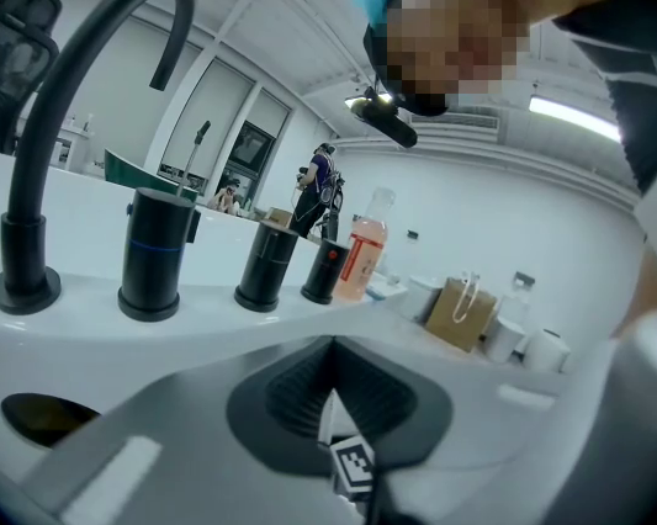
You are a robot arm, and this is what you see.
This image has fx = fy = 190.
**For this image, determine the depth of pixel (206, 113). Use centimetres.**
Depth: 188.2 cm.

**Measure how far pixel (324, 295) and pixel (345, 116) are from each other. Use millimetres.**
About 3772 mm apart.

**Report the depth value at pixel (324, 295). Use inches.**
9.9 in or so.

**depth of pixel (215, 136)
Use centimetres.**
Pixel (215, 136) sits about 213.2 cm away.

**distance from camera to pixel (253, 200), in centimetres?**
I'd estimate 296.6 cm.

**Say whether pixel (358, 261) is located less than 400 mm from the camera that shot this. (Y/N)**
Y

